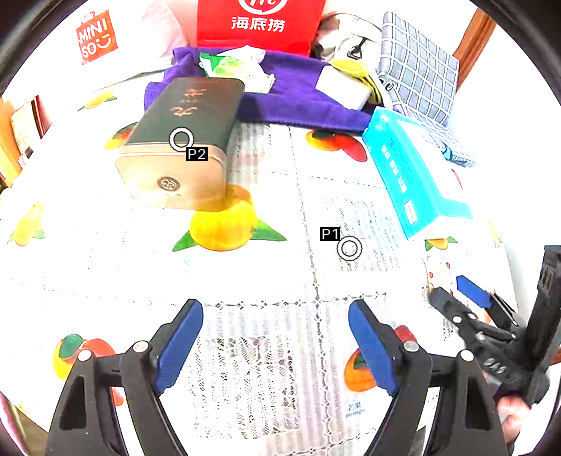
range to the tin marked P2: 12 cm.
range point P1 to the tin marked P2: 16 cm.
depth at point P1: 18 cm.
